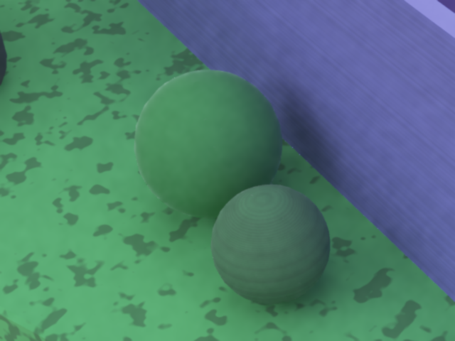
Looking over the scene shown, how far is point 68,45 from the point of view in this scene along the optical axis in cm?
75.1

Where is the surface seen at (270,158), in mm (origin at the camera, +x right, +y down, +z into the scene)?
(16, -4, 616)

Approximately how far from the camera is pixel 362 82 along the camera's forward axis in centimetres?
57.8

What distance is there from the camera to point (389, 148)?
1.903 feet

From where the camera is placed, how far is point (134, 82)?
72.0 centimetres

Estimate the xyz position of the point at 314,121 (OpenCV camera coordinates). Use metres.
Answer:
(0.034, -0.019, 0.634)

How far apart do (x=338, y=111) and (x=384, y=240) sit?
0.169 feet

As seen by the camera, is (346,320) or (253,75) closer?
(346,320)

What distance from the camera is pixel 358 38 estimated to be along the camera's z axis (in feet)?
1.85

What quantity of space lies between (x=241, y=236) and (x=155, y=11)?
0.689 ft

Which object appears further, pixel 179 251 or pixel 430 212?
pixel 179 251

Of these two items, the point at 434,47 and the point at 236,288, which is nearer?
the point at 434,47

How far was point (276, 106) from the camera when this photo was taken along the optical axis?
0.66m

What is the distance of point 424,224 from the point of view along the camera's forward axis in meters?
0.58

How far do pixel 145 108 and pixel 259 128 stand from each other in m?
0.04

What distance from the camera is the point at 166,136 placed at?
0.61 meters

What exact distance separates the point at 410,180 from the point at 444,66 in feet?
0.23
